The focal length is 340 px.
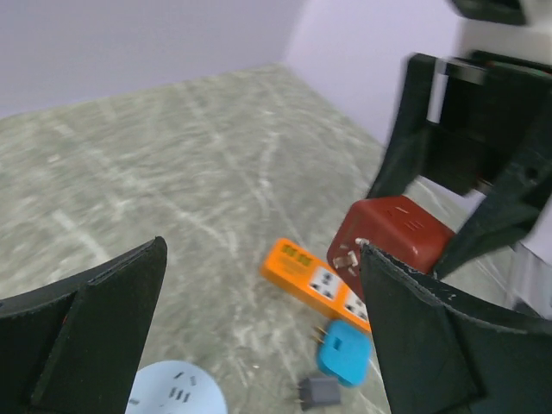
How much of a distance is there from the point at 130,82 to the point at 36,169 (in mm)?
227

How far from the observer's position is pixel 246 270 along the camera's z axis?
0.428 meters

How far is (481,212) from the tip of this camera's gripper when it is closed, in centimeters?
13.5

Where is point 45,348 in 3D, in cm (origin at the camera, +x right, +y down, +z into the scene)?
(-5.0, 3.0, 7.3)

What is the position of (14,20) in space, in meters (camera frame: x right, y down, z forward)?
(-0.294, -0.213, 0.378)

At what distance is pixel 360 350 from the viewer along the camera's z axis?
39.7 centimetres

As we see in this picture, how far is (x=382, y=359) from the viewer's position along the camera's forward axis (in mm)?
118

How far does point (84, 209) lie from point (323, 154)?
0.432m

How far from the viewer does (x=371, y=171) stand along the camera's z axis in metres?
0.695

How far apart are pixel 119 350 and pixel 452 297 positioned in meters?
0.101

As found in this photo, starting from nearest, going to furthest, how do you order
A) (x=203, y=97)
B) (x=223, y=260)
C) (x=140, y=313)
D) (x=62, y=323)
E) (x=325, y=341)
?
(x=62, y=323), (x=140, y=313), (x=325, y=341), (x=223, y=260), (x=203, y=97)

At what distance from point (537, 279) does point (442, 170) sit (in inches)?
23.56

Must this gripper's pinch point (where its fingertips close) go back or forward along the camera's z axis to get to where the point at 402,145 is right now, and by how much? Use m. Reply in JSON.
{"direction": "forward", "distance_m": 0.083}

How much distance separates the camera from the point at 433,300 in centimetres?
8.5

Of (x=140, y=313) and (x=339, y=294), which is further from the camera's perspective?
(x=339, y=294)

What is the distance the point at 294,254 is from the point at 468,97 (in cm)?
26.3

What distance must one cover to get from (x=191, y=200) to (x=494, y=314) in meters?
0.426

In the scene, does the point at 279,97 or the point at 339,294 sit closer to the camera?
the point at 339,294

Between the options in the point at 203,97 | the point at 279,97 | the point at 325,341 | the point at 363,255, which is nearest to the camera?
the point at 363,255

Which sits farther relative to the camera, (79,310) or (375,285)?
(375,285)

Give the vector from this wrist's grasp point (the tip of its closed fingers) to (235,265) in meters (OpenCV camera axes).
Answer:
(-0.043, 0.053, 0.279)

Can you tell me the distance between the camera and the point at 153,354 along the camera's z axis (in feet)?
1.076

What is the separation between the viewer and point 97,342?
0.308 ft

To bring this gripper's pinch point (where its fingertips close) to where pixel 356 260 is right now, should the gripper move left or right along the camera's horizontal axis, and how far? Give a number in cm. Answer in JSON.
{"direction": "right", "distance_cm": 5.9}

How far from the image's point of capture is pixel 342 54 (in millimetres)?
783

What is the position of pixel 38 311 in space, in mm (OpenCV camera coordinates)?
(-51, 22, 71)

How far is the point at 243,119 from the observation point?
2.090ft
